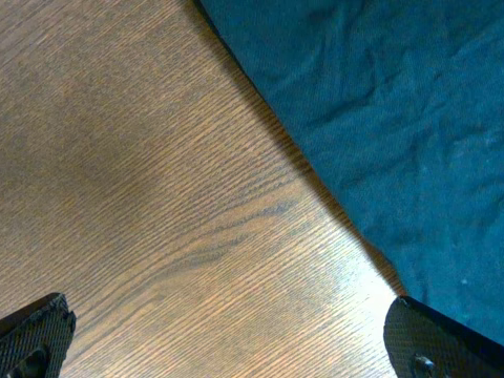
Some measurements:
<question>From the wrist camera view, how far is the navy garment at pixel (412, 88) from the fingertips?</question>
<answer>Roughly 162 millimetres</answer>
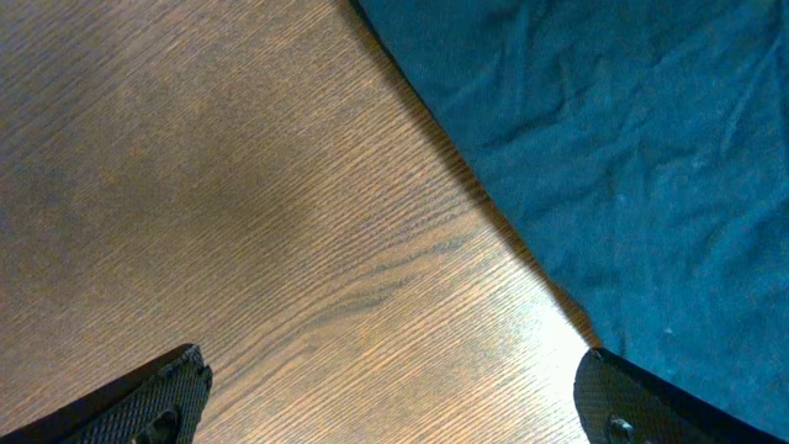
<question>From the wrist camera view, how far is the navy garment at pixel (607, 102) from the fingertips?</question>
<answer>Roughly 162 millimetres</answer>
